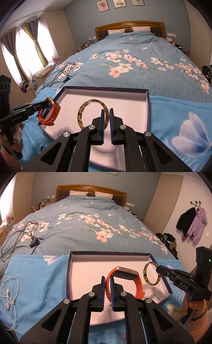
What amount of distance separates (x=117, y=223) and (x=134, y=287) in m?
0.755

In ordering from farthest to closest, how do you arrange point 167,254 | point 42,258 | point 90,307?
point 167,254
point 42,258
point 90,307

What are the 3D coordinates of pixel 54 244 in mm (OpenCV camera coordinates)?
(-259, -64, 342)

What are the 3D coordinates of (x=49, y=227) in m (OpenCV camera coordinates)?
(-0.449, -0.231, 0.489)

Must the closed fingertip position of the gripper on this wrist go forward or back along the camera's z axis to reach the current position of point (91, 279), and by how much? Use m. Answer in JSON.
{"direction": "forward", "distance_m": 0.079}

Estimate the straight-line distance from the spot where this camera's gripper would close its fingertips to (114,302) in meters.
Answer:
0.060

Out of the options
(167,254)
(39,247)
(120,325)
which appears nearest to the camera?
(120,325)

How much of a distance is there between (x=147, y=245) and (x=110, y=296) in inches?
24.45

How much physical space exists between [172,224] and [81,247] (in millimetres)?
1969

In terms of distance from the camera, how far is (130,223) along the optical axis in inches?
36.16

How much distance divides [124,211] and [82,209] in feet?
3.025

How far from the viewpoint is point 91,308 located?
65 millimetres

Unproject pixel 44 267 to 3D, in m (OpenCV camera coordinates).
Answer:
(-0.186, 0.031, 0.189)

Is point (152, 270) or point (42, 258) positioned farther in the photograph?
point (152, 270)

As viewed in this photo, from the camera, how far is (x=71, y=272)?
0.687 ft

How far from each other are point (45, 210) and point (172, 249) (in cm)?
220.2

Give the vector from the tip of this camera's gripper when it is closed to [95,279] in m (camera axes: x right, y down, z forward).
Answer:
(-0.030, 0.025, 0.082)

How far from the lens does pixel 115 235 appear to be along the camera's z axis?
540 mm

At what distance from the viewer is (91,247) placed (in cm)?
40.4

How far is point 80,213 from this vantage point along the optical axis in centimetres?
65.5

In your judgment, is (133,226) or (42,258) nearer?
(42,258)

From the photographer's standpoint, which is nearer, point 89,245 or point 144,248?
point 89,245

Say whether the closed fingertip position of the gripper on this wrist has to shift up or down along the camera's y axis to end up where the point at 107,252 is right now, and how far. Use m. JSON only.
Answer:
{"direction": "up", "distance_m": 0.049}

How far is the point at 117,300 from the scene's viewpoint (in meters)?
0.074

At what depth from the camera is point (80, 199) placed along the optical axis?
50.69 inches

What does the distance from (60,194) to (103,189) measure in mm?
1084

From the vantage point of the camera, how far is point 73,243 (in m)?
0.379
